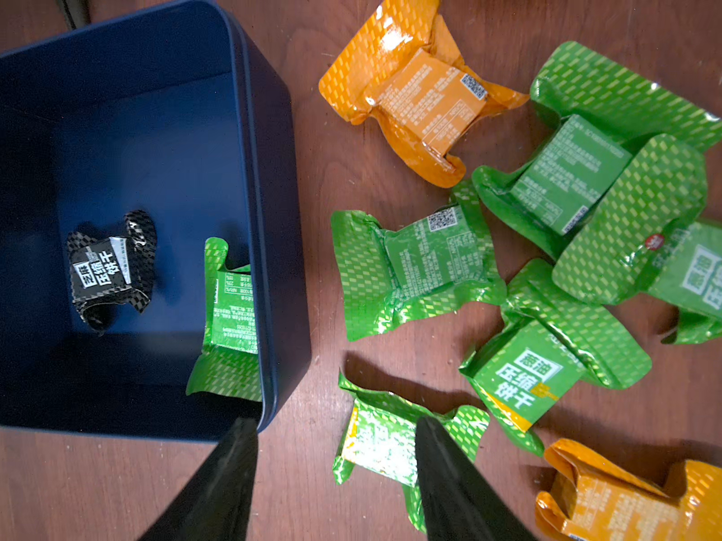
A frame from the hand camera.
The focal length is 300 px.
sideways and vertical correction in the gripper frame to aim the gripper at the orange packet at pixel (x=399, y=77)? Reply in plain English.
Aligning the claw with the orange packet at pixel (x=399, y=77) in the gripper frame takes 0.026 metres right and 0.099 metres up.
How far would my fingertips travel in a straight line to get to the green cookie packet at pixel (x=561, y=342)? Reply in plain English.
approx 0.115 metres
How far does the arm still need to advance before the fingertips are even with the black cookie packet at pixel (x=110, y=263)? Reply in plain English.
The black cookie packet at pixel (x=110, y=263): 0.108 metres.
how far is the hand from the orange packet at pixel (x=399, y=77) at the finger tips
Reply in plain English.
Close to 0.149 metres.
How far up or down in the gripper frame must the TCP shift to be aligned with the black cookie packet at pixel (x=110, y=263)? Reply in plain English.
Target offset 0.004 metres up.
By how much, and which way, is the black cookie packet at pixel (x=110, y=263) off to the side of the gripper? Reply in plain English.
Roughly 0.147 metres left for the black cookie packet at pixel (x=110, y=263).
